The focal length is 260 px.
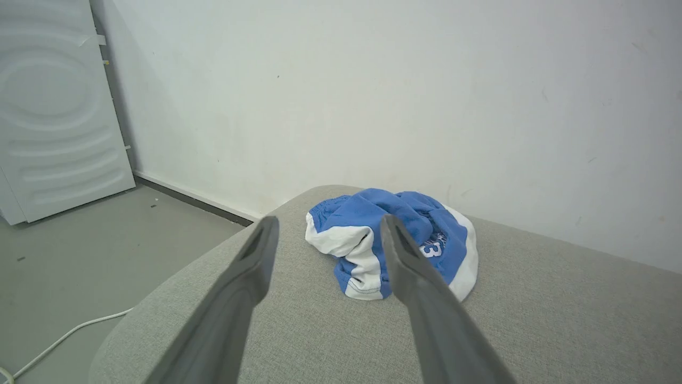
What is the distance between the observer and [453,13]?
0.51 metres

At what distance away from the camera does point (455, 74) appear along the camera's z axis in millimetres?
545

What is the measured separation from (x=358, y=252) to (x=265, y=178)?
2.300 ft

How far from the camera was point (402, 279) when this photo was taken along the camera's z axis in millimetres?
77

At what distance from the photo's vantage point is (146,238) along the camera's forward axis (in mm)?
981

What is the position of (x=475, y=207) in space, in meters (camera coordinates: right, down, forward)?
(0.328, 0.054, 0.627)

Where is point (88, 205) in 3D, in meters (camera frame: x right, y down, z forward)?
(-1.162, 0.095, 1.183)

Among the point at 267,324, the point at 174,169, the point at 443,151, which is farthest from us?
the point at 174,169

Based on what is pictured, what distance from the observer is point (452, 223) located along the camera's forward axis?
1.112 ft

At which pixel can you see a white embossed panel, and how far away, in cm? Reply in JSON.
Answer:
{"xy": [54, 107], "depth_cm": 93.1}

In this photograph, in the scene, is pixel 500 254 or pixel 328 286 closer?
pixel 328 286

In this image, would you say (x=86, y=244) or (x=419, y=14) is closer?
(x=419, y=14)

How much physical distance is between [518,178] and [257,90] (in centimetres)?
72.8

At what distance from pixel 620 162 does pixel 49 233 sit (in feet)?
5.76

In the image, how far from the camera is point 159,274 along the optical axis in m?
0.81

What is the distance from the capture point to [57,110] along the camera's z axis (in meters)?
0.94

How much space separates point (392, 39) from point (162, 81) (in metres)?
0.90

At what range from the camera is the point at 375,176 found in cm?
72.4
